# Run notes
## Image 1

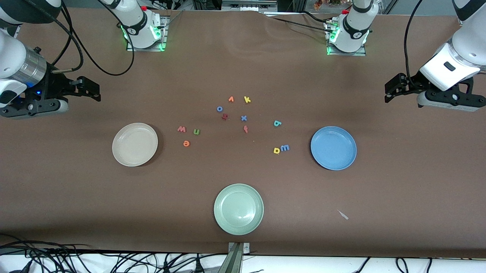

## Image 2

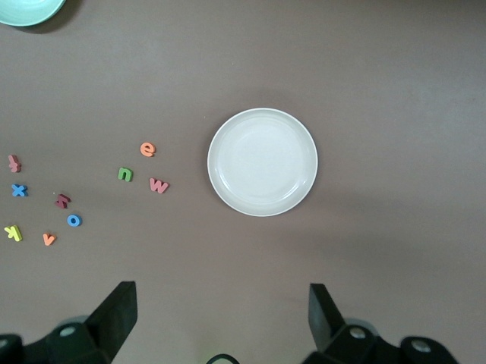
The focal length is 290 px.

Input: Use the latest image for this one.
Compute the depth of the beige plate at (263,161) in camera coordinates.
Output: 54.8 cm
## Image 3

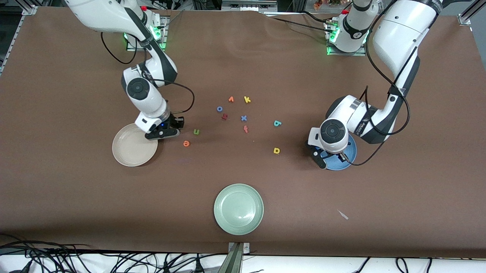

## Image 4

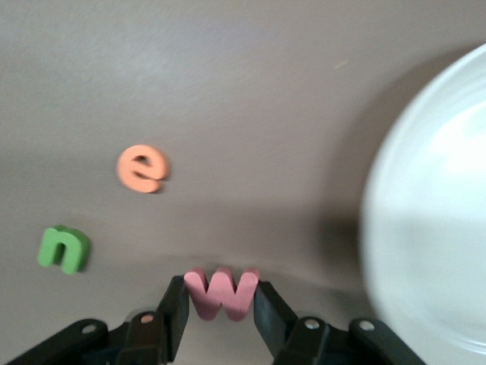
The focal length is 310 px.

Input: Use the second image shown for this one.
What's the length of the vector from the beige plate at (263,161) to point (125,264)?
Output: 36.1 cm
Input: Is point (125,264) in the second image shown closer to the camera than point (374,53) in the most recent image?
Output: no
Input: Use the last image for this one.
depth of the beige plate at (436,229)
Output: 16.9 cm
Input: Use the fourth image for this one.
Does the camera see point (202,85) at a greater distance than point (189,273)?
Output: yes
